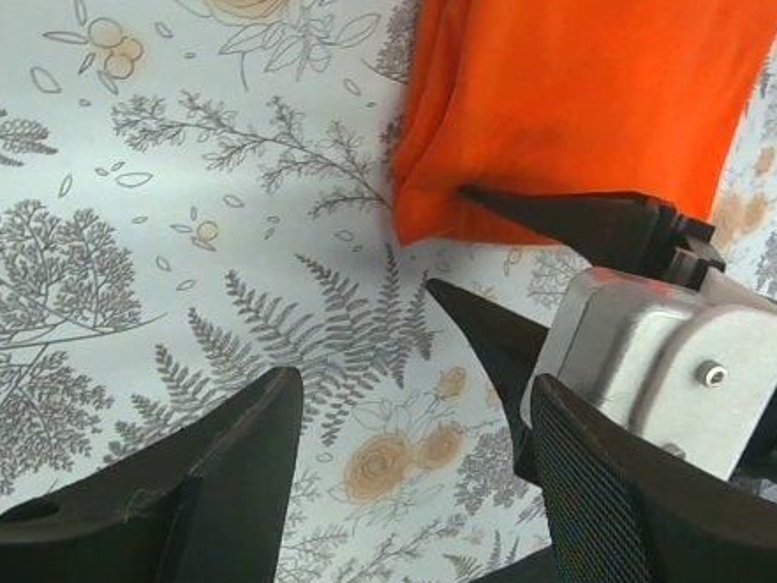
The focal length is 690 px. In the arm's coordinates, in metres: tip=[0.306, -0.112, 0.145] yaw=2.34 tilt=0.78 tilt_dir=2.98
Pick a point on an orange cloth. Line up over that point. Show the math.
Orange cloth: at (603, 9)
Spot straight below the gripper: (181, 227)
Offset right in the image ≈ 0.179 m
Offset up in the image ≈ 0.069 m
Image right, in the arm's axes = (cos(yaw), sin(yaw)) = (cos(2.34), sin(2.34)) = (-0.696, 0.718)
Image up, in the arm's axes = (-sin(yaw), cos(yaw)) = (-0.718, -0.696)
Move = offset right × image right + offset up × image up = 0.179 × (-0.696, 0.718) + 0.069 × (-0.718, -0.696) = (-0.174, 0.080) m
Target = tip + move = (0.306, -0.112) + (-0.174, 0.080) = (0.132, -0.032) m
Distance to move = √((-0.174)² + 0.080²) = 0.192 m
Lined up before the move (within 0.02 m)? 0.192 ≥ 0.02, so no
